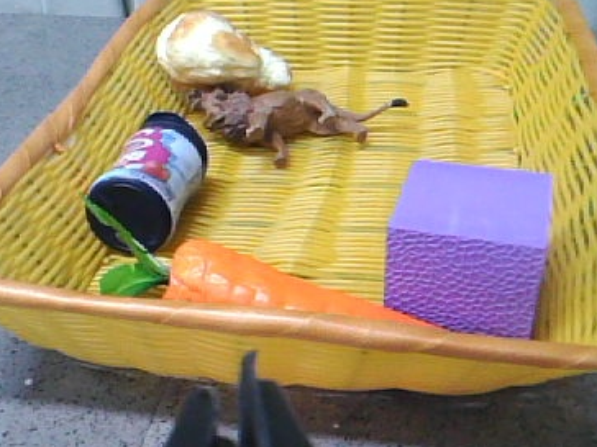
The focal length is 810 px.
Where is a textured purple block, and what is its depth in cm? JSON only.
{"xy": [471, 223], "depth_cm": 32.1}
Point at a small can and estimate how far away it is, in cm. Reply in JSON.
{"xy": [156, 172], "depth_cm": 41.0}
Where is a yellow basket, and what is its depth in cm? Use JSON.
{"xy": [492, 54], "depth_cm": 57.9}
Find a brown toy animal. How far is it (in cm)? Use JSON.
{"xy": [255, 120], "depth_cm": 49.1}
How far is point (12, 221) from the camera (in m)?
0.378
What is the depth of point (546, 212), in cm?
32.5
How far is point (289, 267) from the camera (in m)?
0.409
